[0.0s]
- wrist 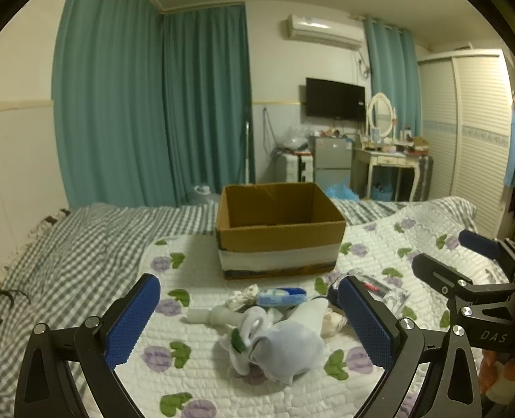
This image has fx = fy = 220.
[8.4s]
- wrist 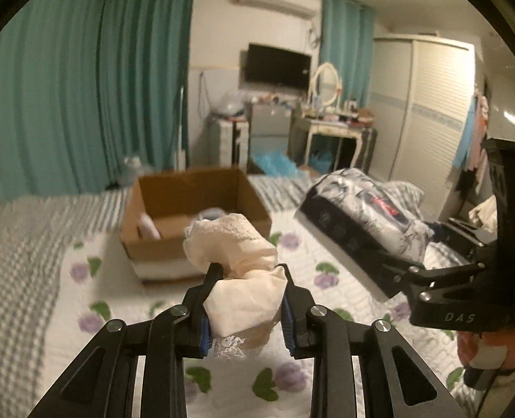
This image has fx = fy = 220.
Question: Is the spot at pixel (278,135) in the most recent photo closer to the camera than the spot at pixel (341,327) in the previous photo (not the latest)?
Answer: Nope.

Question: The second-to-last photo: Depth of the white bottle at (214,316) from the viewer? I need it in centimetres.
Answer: 27.9 cm.

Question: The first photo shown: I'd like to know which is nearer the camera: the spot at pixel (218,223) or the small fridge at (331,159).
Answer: The spot at pixel (218,223).

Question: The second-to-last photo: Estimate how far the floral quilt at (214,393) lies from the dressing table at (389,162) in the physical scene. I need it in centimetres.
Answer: 232.8 cm.

